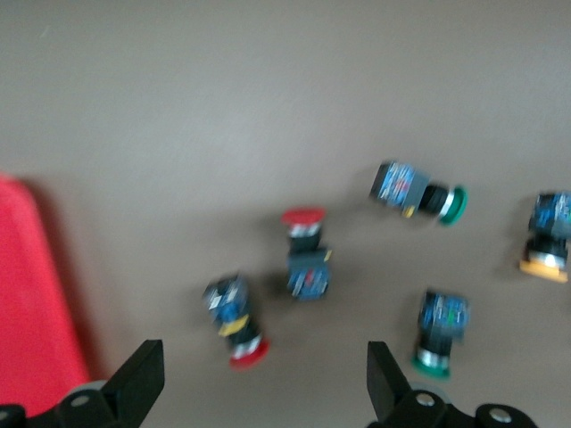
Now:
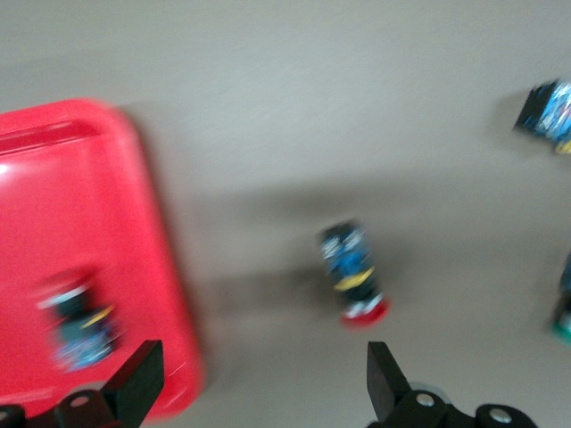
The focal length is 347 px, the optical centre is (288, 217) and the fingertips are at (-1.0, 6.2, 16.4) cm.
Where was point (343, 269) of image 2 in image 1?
[225, 317]
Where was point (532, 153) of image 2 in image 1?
[386, 215]
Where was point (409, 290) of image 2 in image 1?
[287, 332]
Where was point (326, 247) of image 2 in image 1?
[211, 299]
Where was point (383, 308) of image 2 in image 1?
[262, 349]
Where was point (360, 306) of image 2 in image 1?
[242, 348]
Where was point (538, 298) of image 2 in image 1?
[400, 334]
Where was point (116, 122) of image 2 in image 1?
[17, 193]
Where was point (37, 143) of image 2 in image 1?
out of view
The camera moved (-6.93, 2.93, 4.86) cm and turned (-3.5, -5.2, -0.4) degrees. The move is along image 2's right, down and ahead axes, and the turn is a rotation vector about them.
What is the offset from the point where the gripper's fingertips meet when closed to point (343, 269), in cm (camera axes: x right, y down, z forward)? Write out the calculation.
Match in image 1: (225, 317)
Lens distortion: small
Without the rotation = (225, 317) rotated by (3.5, 5.2, 0.4) degrees = (257, 293)
Parallax in x = 257 − 343 = -86 px
Pixels from centre = 257 − 288 = -31 px
Depth = (focal length × move right − pixels from centre × move ahead) / parallax = (347 × (-6.93) − (-31) × 4.86) / (-86) = (-2404.71 − (-150.66)) / (-86) = -2254.05 / (-86) = 26.2 cm
Right of the camera = (x − centre x) × depth / focal length = (343 − 288) × 26.2 / 347 = 4.2 cm
Down from the camera = (y − centre y) × depth / focal length = (269 − 217) × 26.2 / 347 = 3.9 cm
From the fingertips = (right, down, depth) − fingertips = (4.2, 3.9, 26.2) − (-1.0, 6.2, 16.4) = (5.2, -2.3, 9.8) cm
Between the fingers? no
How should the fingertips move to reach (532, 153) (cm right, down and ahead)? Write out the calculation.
Match in image 1: (386, 215)
Lens distortion: small
Without the rotation = (386, 215) rotated by (3.5, 5.2, 0.4) degrees = (421, 194)
Parallax in x = 421 − 532 = -111 px
Pixels from centre = 421 − 288 = 133 px
Depth = (focal length × move right − pixels from centre × move ahead) / parallax = (347 × (-6.93) − 133 × 4.86) / (-111) = (-2404.71 − 646.38) / (-111) = -3051.09 / (-111) = 27.5 cm
Right of the camera ≈ 19.6 cm
Down from the camera ≈ -5.1 cm
From the fingertips = (right, down, depth) − fingertips = (19.6, -5.1, 27.5) − (-1.0, 6.2, 16.4) = (20.6, -11.3, 11.1) cm
Between the fingers? no
